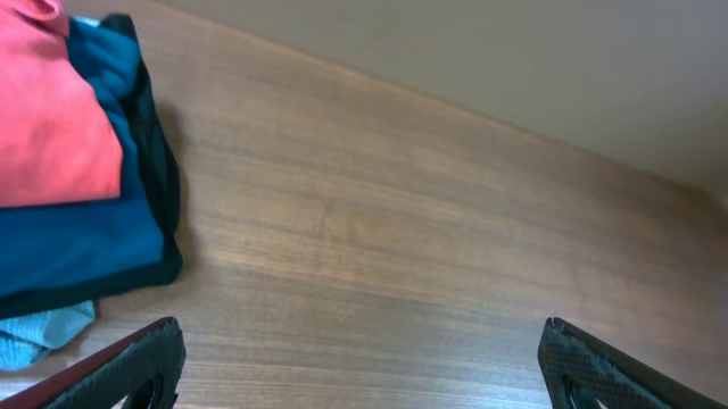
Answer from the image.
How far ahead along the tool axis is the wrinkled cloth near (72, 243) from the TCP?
0.122 meters

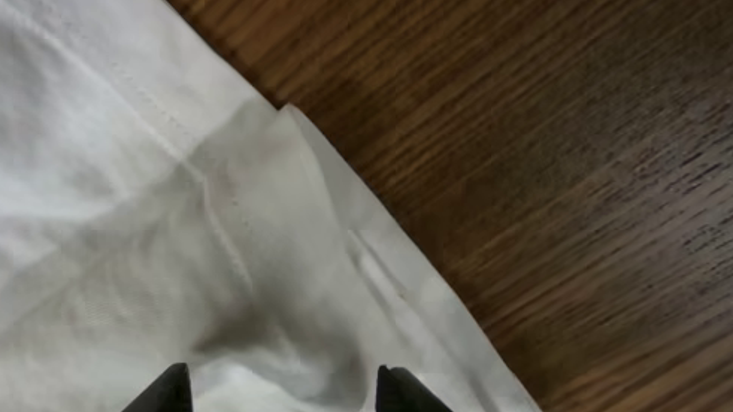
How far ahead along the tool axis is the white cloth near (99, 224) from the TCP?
0.038 meters

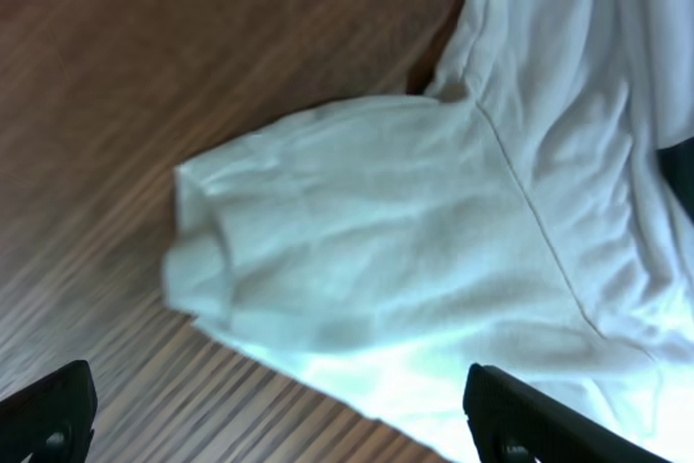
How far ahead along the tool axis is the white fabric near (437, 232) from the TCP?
0.048 meters

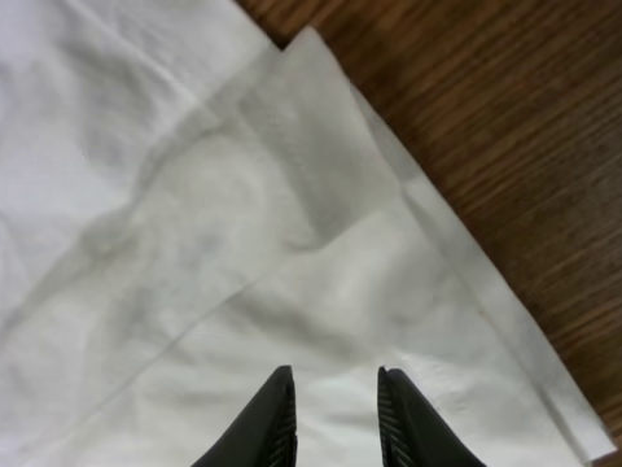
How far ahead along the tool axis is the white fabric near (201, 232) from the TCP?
0.034 meters

